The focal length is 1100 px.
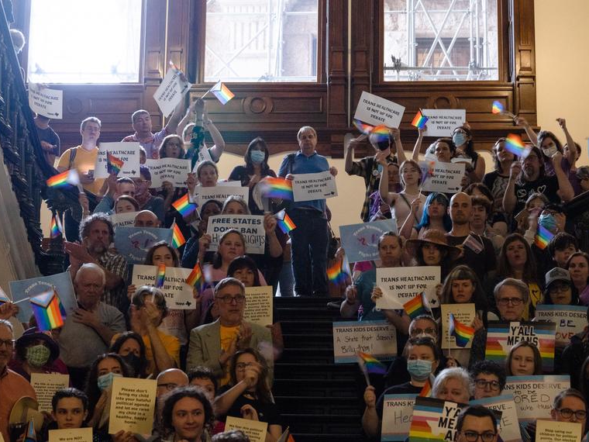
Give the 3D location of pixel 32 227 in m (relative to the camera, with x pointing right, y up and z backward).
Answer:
(-1.96, -0.05, -8.23)

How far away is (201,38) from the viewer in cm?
1351

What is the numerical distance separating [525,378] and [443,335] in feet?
2.09

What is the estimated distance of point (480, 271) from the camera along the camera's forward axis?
7.47 m

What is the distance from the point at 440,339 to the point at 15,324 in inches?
136

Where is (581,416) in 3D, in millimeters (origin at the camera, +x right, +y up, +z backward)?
(1508, -1028, -5735)

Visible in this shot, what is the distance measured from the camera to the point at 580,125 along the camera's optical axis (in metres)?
12.9

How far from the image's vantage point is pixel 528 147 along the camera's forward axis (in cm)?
898

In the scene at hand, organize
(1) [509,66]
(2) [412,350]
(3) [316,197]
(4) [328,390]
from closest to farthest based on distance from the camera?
(2) [412,350] < (4) [328,390] < (3) [316,197] < (1) [509,66]

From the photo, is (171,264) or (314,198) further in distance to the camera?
(314,198)

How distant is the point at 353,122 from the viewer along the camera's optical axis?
1294 centimetres

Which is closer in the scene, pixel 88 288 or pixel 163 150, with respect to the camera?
pixel 88 288

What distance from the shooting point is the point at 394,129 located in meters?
9.96

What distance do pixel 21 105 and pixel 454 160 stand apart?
366 centimetres

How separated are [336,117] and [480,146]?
1734mm

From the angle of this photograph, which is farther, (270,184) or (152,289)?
(270,184)

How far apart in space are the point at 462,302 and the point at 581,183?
303 cm

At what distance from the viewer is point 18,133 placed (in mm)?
8387

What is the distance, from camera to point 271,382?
6.19 meters

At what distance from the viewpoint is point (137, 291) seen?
665 cm

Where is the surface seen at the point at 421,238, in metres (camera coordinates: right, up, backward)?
(0.86, -0.12, -7.38)

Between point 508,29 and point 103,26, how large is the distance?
499 centimetres

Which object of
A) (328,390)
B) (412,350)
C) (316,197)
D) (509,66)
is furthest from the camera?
(509,66)
